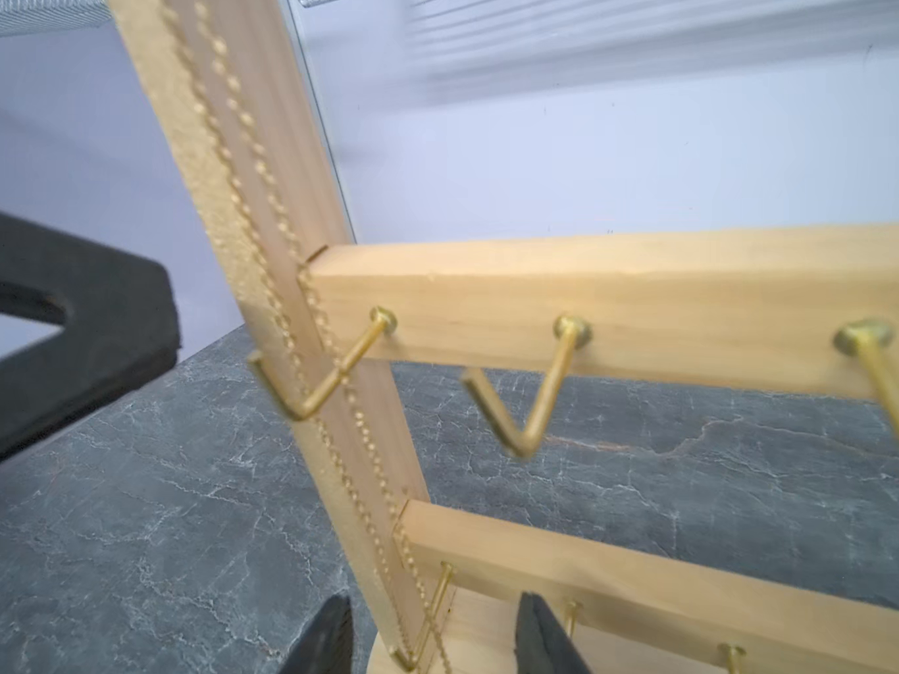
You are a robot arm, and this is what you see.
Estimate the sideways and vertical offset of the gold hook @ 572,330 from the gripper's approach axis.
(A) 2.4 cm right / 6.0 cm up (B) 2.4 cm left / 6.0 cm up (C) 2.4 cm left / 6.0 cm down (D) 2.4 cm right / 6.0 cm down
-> A
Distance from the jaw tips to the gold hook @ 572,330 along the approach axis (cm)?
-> 1.0 cm
